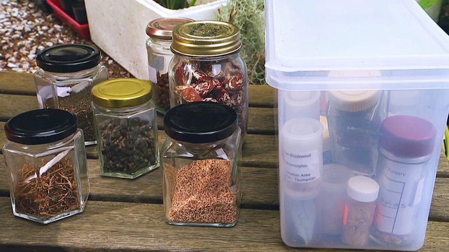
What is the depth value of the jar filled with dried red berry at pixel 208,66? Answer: Approx. 0.704 m
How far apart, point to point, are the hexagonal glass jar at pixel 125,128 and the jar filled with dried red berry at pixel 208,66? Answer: Approx. 0.092 m
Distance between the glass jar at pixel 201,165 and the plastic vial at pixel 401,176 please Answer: Approx. 0.159 m
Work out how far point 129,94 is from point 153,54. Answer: Approx. 0.150 m
